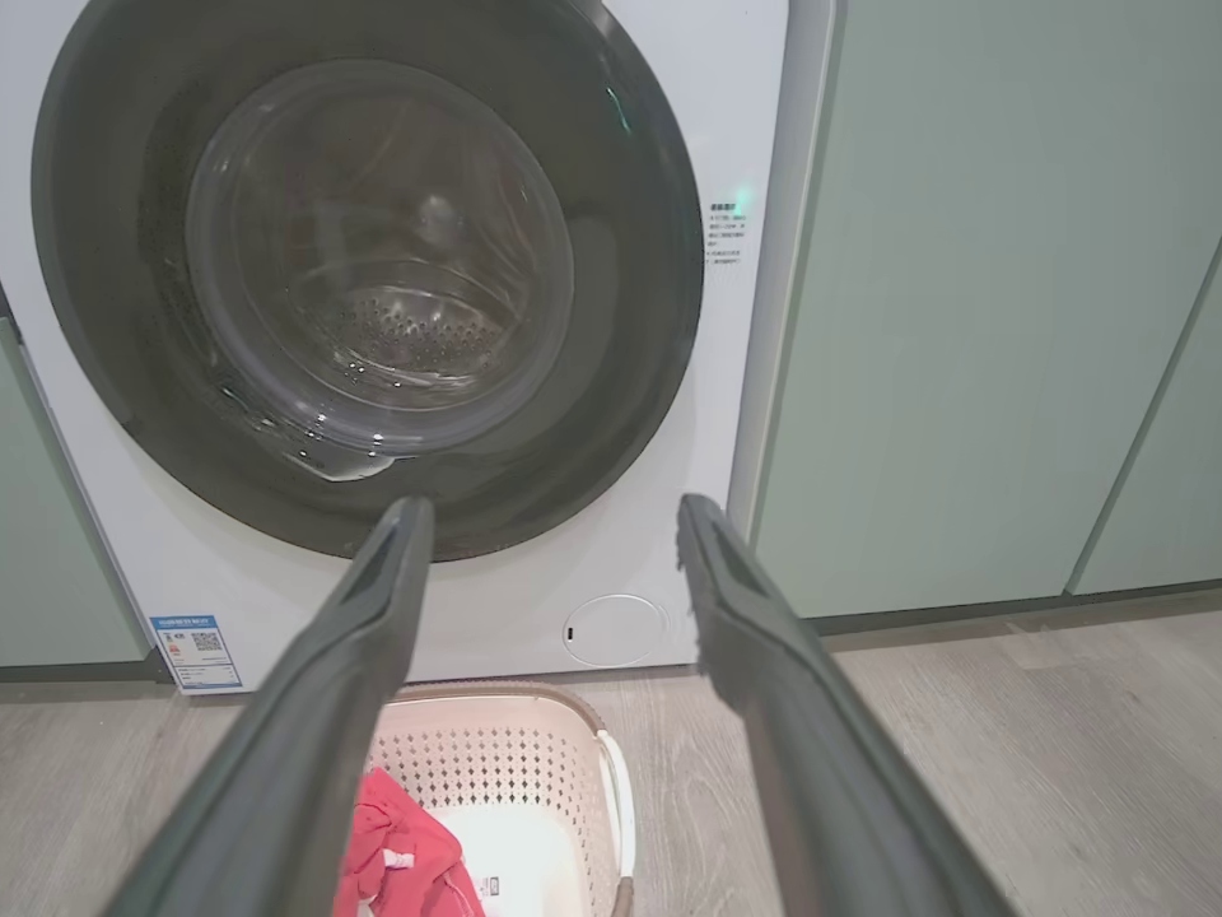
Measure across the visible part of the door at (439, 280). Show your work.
True size ~ 47.6 cm
Edges: (46, 280), (702, 280)
Size in the image = 702 - 46 = 656 px
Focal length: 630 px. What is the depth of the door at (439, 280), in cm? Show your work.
Depth = focal length * true size / size in the image = 630 * 47.6 / 656 = 45.7 cm
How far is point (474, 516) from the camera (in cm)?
56.1
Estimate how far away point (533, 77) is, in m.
0.412
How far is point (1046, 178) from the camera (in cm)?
50.4
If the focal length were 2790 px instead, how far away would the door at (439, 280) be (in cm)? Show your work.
Depth = focal length * true size / size in the image = 2790 * 47.6 / 656 = 202.4 cm
